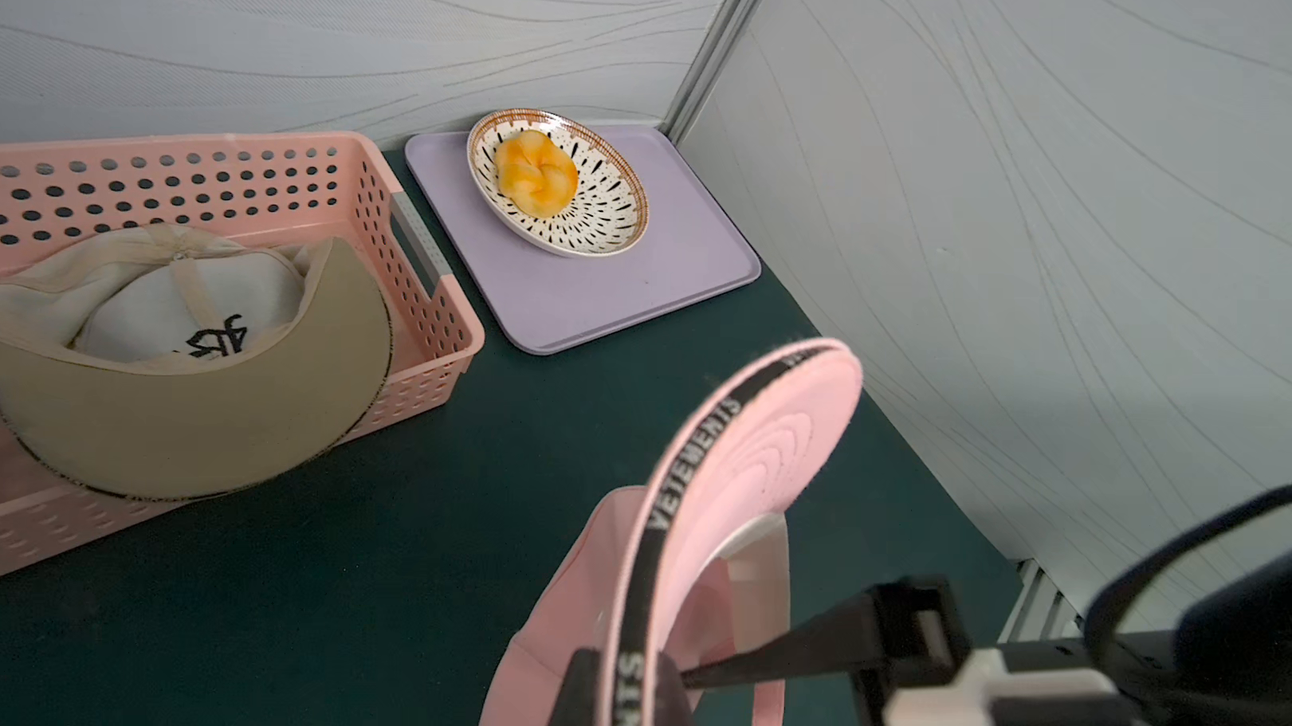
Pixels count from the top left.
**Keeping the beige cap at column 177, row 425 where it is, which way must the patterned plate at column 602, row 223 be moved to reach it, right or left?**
Left

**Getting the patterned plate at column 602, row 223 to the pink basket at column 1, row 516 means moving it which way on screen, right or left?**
Left

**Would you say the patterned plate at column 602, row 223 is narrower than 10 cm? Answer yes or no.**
No

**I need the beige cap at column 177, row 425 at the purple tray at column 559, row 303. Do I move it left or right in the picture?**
Right

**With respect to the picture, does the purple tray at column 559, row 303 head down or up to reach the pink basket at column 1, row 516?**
Down

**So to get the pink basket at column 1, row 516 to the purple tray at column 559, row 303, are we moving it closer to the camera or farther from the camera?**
Farther

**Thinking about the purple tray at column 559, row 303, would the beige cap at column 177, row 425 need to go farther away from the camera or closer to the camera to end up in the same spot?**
Farther

